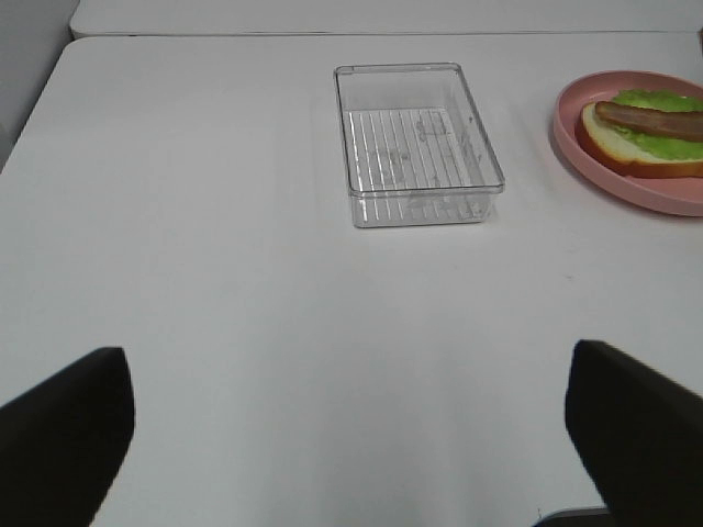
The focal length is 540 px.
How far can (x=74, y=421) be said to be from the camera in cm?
9.6

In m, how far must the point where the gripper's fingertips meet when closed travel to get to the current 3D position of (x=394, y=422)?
0.27

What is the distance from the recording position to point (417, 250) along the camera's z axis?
0.47 meters

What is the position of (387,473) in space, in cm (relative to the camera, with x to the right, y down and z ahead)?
(2.4, 14.8, 34.4)

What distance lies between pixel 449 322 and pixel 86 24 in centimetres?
60.4

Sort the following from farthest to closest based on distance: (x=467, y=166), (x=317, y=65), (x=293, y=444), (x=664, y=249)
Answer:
(x=317, y=65) > (x=467, y=166) > (x=664, y=249) > (x=293, y=444)

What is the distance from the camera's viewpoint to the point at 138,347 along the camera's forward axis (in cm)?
40.0

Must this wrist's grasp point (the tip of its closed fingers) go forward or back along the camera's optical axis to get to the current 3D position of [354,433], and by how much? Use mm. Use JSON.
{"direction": "forward", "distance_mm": 241}

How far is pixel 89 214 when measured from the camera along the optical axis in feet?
1.59

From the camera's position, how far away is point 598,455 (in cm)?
11.0

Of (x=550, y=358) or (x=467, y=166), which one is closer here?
(x=550, y=358)

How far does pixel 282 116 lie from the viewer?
0.59 meters

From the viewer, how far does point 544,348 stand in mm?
408

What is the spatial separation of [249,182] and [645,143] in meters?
0.38

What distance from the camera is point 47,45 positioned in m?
0.64

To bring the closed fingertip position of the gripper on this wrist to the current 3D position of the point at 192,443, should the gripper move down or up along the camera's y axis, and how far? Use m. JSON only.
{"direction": "down", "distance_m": 0.101}

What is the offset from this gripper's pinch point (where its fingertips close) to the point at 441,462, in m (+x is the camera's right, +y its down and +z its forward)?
(0.059, 0.112, 0.229)

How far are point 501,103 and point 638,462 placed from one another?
564 millimetres

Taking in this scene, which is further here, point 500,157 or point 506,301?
point 500,157

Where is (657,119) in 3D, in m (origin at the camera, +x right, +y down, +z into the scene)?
(0.305, -0.119, 0.542)

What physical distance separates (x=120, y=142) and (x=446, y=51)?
401 millimetres

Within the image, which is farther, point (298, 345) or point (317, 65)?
point (317, 65)

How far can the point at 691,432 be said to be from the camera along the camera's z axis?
8.3cm

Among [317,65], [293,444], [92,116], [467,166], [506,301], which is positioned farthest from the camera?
[317,65]

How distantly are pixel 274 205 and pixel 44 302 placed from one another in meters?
0.20

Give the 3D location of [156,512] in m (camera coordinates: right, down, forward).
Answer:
(-0.115, 0.163, 0.327)

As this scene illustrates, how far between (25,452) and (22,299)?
1.309 feet
